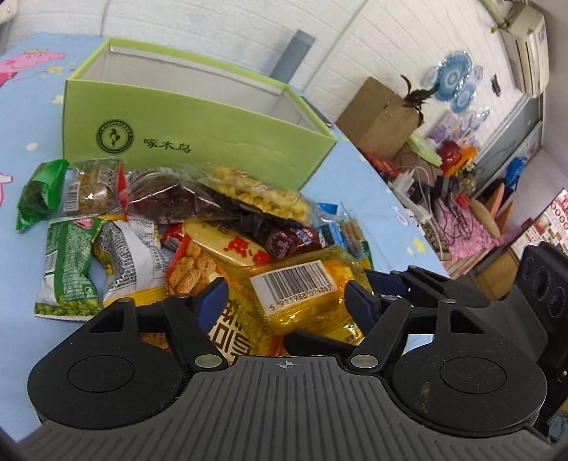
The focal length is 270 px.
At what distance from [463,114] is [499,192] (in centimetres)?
158.3

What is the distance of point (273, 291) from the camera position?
0.158 metres

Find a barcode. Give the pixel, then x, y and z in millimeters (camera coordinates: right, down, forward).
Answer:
(302, 287), at (8, 41, 164)

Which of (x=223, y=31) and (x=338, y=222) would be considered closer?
(x=338, y=222)

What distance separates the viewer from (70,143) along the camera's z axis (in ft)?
0.539

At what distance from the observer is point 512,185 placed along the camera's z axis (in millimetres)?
2330

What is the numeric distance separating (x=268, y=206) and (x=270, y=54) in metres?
0.684

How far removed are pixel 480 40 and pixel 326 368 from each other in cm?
156.3

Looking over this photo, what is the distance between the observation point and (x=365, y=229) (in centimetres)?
39.1

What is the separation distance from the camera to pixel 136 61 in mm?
253

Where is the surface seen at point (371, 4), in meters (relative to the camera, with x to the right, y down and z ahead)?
(0.265, -0.711, 0.609)

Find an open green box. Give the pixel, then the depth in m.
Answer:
(199, 131), 0.221 m

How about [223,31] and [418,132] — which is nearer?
[223,31]

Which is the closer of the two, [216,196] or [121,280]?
[121,280]

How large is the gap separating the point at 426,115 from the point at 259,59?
953mm

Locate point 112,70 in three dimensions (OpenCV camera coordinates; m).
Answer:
(-0.230, -0.200, 0.244)

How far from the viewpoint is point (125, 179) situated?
0.193m

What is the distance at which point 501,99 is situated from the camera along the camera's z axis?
4.257 ft

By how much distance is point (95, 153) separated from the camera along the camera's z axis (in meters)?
0.186
